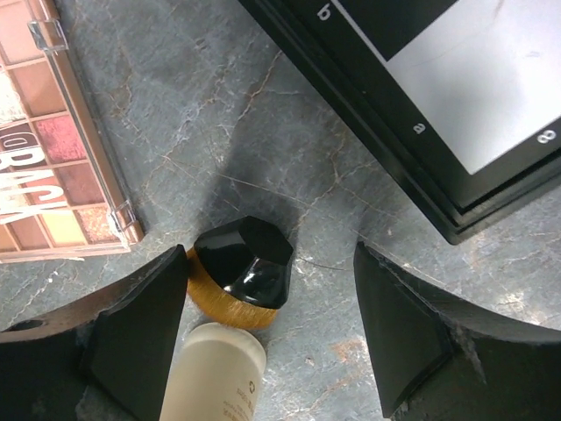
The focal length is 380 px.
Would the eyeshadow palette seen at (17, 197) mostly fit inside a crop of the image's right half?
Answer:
no
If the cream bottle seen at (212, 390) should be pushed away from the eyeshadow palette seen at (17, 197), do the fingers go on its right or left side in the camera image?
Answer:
left
